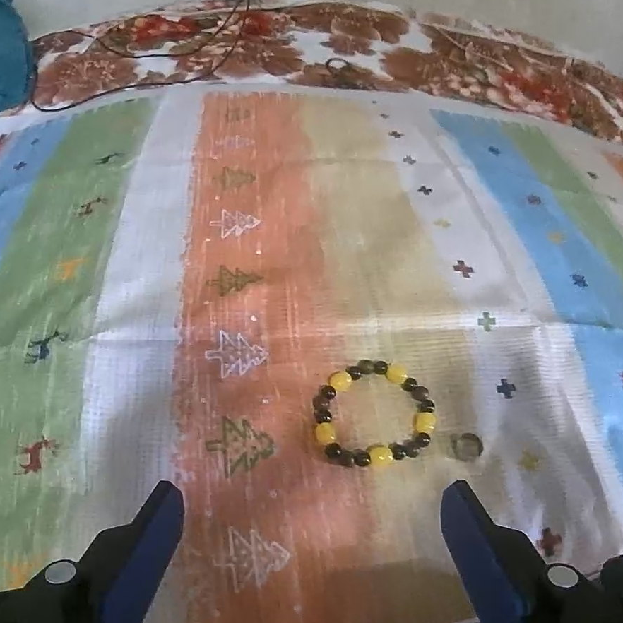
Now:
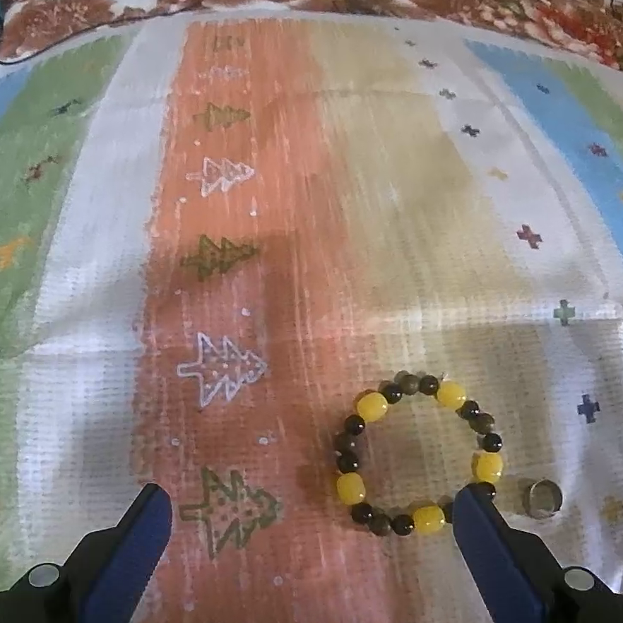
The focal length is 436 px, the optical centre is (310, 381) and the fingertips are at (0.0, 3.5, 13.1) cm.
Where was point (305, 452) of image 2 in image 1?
[293, 409]
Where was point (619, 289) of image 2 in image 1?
[536, 305]
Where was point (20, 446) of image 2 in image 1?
[85, 401]
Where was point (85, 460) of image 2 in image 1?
[134, 413]
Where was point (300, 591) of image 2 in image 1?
[289, 502]
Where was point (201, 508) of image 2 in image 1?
[220, 442]
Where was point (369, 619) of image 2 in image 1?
[339, 526]
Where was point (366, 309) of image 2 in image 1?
[337, 317]
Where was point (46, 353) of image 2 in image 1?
[107, 339]
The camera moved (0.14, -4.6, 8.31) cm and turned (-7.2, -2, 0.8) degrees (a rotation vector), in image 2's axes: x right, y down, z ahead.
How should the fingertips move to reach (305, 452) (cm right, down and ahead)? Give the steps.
Same point in image 1: (293, 409)
Lens distortion: small
Corrected for the turn = (293, 409) rotated by (7.2, 2, -0.8) degrees = (308, 354)
Parallax in y = 354 - 452 = -98 px
Pixels from centre = 354 - 381 = -27 px
Depth = (focal length * move down - pixels from centre * move ahead) / parallax = (436 * (-4.6) - (-27) * 8.31) / (-98) = (-2005.6 - (-224.37)) / (-98) = -1781.23 / (-98) = 18.2 cm
Right of the camera = (x - centre x) * depth / focal length = (305 - 310) * 18.2 / 436 = -0.2 cm
Down from the camera = (y - centre y) * depth / focal length = (452 - 381) * 18.2 / 436 = 3.0 cm
From the fingertips = (right, down, depth) - fingertips = (-0.2, 3.0, 18.2) - (0.0, 3.5, 13.1) = (-0.2, -0.5, 5.1) cm
Is that point where the fingertips would close? no
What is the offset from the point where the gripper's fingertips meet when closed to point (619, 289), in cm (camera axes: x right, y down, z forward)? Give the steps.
Same point in image 1: (536, 305)
Lens distortion: too large to triangulate
Depth by eye ≈ 22.4 cm
Right of the camera ≈ 19.9 cm
Down from the camera ≈ -5.9 cm
From the fingertips = (right, down, depth) - fingertips = (19.9, -5.9, 22.4) - (0.0, 3.5, 13.1) = (19.9, -9.4, 9.3) cm
Is that point where the fingertips would close? no
